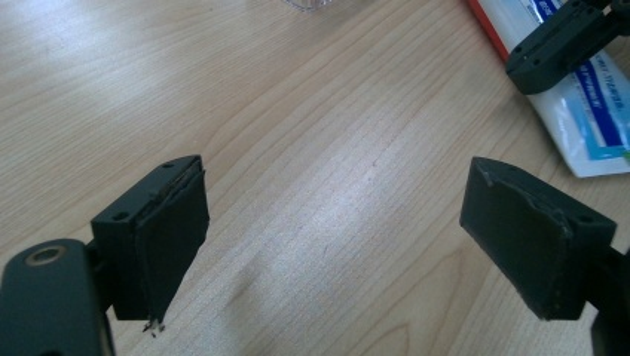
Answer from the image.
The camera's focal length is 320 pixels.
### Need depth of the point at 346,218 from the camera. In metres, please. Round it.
0.14 meters

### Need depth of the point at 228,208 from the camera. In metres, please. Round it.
0.15 meters

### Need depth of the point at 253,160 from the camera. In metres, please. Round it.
0.16 meters

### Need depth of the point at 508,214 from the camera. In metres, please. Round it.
0.08 meters

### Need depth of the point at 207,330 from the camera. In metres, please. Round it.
0.12 meters

